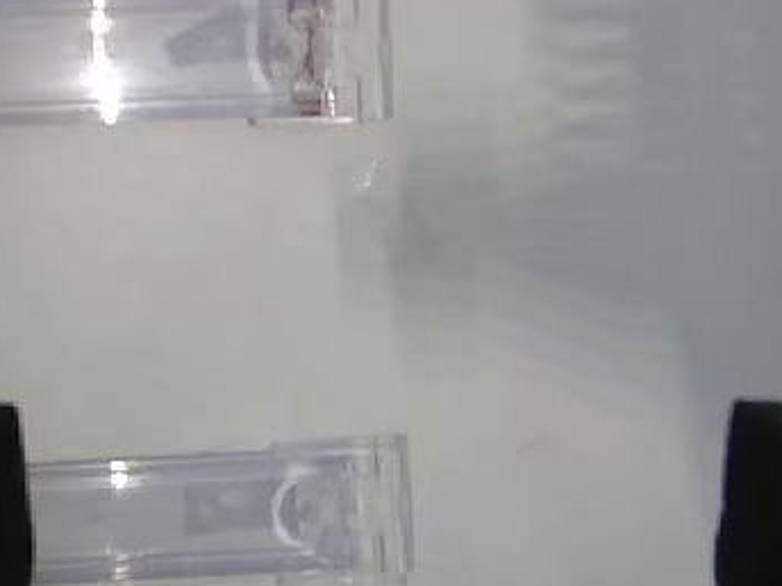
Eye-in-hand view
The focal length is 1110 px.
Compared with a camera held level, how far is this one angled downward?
roughly 80°

